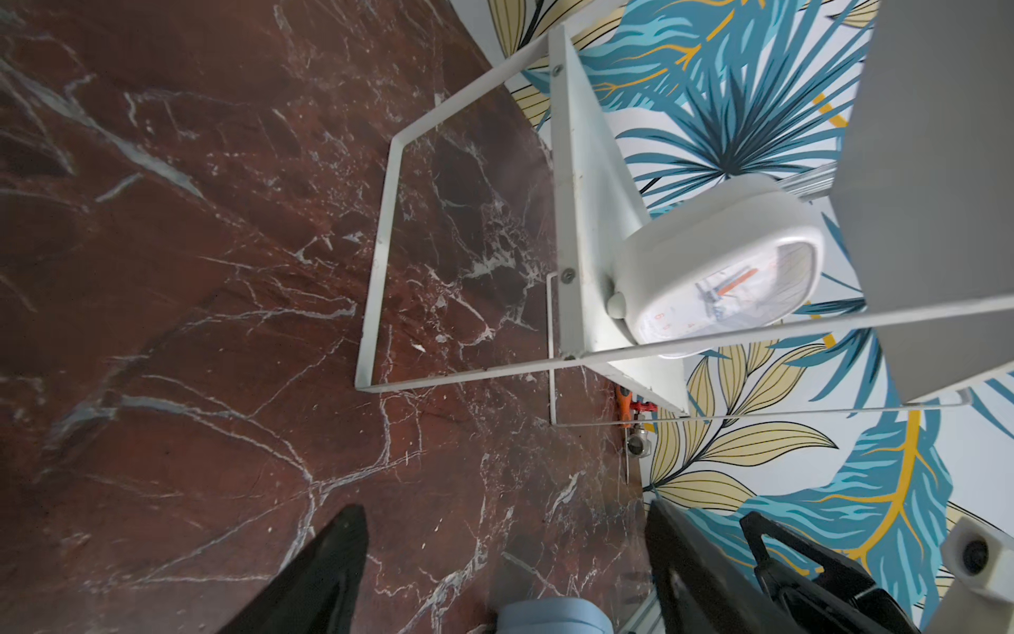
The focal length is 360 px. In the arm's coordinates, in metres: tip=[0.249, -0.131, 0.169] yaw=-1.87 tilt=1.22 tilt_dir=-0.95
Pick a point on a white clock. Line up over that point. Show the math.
White clock: at (720, 267)
Where the gripper would land: (231, 495)
Offset right in the picture ≈ 0.072 m
Offset up in the picture ≈ 0.085 m
Picture right, in the arm's axes = (cos(yaw), sin(yaw)) = (cos(-1.87), sin(-1.87)) = (-0.295, -0.956)
Picture up, in the arm's axes = (-sin(yaw), cos(yaw)) = (0.956, -0.295)
Move = offset right × picture right + offset up × picture up = 0.072 × (-0.295, -0.956) + 0.085 × (0.956, -0.295) = (0.060, -0.094) m
New position = tip + move = (0.249, -0.131) + (0.060, -0.094) = (0.309, -0.225) m
Length of the move = √(0.060² + (-0.094)²) = 0.112 m
Lined up already (within 0.02 m)? 0.112 ≥ 0.02, so no
